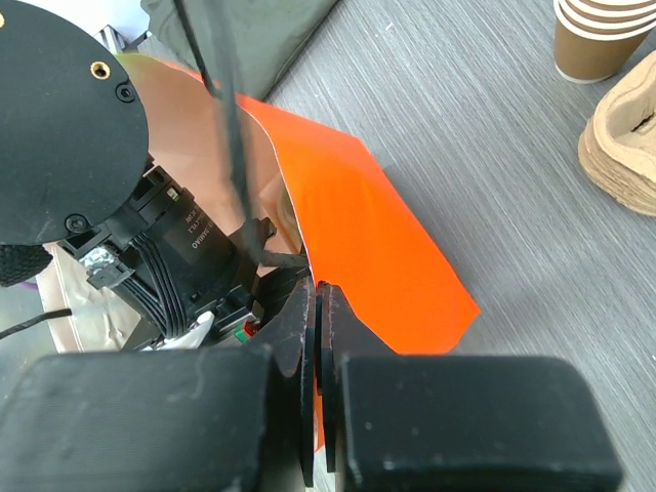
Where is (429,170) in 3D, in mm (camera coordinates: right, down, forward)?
(109, -81, 436)

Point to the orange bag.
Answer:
[369,226]

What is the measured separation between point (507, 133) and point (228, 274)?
13.79 inches

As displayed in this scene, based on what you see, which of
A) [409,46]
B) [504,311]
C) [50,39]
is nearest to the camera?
[50,39]

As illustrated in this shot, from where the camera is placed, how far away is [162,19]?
58.0 centimetres

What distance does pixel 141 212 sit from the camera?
16.8cm

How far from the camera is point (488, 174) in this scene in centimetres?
41.3

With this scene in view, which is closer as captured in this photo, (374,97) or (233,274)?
(233,274)

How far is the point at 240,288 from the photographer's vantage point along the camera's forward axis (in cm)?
17.0

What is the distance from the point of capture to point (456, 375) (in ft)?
0.111

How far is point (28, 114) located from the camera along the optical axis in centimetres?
12.9

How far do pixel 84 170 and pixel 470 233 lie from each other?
1.162 feet

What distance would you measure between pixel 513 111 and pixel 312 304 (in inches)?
15.18

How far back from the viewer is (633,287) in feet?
1.158

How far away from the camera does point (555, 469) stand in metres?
0.029

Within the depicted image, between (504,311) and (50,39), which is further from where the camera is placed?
(504,311)

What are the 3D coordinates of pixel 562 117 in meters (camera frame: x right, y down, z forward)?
(0.232, -0.128, 0.397)

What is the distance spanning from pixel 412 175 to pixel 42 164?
0.363m
